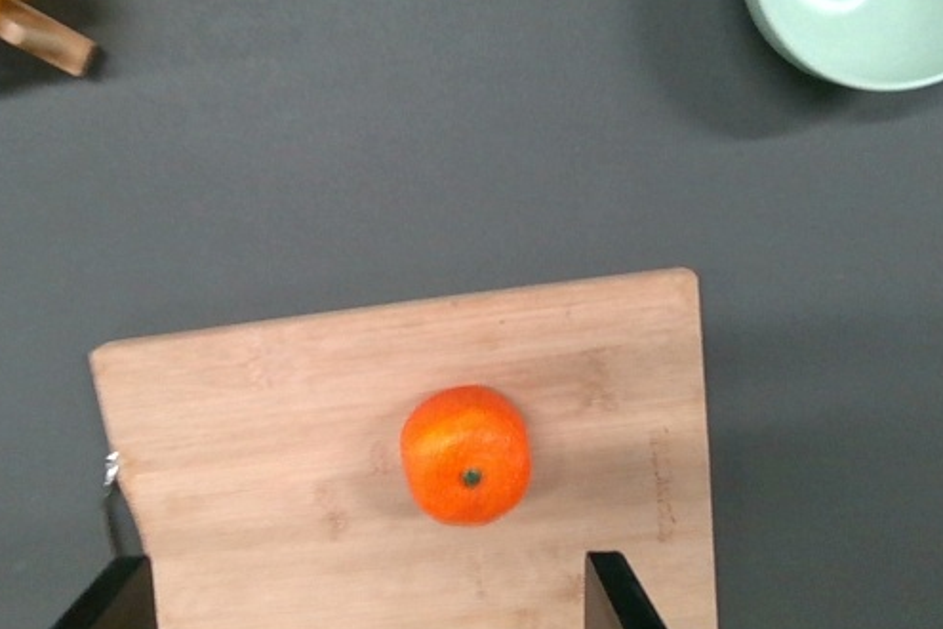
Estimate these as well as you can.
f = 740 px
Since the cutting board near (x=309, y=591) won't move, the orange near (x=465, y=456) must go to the left in the image to meet it.
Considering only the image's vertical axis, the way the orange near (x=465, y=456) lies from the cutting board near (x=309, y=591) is up.
